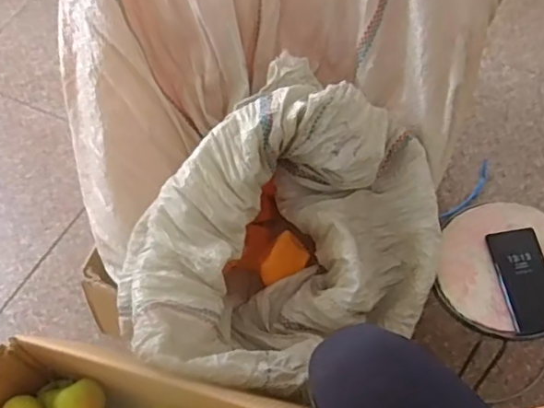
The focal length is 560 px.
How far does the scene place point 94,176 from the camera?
0.877 meters

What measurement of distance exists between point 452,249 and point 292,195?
0.846 feet

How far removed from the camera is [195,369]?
64.0 centimetres

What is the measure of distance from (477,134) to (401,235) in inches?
23.45

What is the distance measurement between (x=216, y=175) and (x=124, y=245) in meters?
0.197

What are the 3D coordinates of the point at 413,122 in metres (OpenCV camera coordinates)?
(0.211, -0.117, 0.844)

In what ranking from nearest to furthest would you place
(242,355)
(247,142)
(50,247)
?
(242,355)
(247,142)
(50,247)

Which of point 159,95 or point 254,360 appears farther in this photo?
point 159,95

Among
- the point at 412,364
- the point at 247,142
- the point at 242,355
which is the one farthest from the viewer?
the point at 247,142

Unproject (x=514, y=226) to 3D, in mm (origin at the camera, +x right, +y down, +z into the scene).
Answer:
(370, 36, 835)

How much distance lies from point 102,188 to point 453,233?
0.528 m

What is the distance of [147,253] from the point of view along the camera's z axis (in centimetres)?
72.9

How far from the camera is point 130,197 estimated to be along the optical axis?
83.4 cm

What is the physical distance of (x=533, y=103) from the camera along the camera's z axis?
1358mm

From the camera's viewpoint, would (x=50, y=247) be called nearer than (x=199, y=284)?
No

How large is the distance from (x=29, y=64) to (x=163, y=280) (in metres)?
1.159

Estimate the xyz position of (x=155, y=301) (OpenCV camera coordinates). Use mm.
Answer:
(-142, 123, 685)

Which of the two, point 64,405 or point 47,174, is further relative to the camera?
point 47,174

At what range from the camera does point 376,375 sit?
57.0cm

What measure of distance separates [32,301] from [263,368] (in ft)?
2.301

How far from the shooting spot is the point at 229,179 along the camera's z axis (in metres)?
0.763

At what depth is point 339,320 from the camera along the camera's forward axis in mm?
776

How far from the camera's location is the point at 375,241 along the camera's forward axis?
85.3 centimetres
